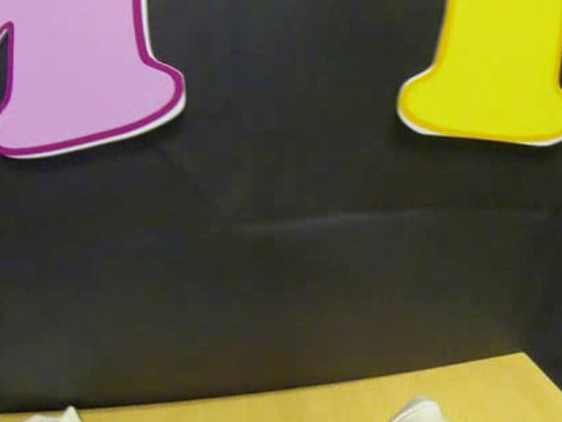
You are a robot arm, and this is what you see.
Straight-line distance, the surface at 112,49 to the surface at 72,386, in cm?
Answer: 37.7 centimeters.
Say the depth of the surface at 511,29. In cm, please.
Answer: 30.5 centimeters.
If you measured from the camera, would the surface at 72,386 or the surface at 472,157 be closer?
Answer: The surface at 472,157.
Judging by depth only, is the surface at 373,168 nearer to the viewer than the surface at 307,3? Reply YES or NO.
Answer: NO.
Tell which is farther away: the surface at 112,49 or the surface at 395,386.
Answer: The surface at 395,386.
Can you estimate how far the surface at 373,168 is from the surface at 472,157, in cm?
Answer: 8.9 centimeters.
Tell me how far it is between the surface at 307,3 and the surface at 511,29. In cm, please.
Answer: 16.7 centimeters.
